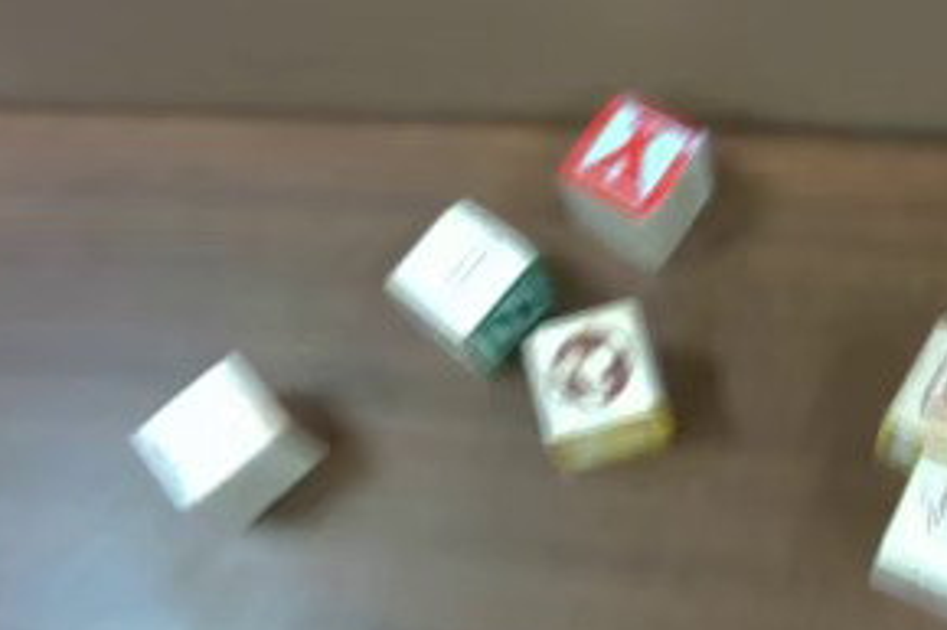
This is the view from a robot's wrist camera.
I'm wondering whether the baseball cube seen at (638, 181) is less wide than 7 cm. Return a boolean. True
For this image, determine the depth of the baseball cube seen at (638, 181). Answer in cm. 29
